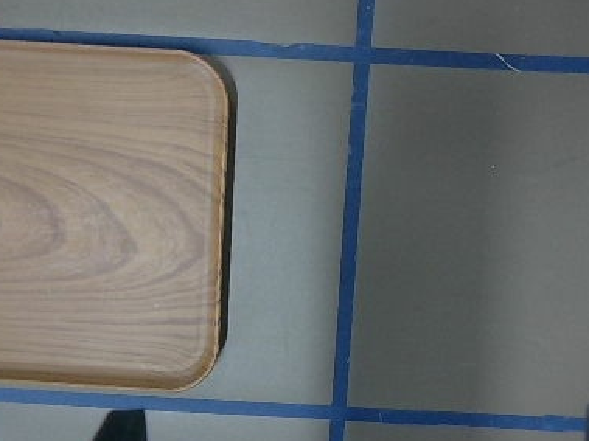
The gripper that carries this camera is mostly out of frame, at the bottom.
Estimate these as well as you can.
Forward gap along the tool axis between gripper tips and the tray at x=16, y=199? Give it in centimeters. 31.3 cm from the fingertips.
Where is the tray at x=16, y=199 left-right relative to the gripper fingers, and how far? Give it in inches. Around 8.0 in left.
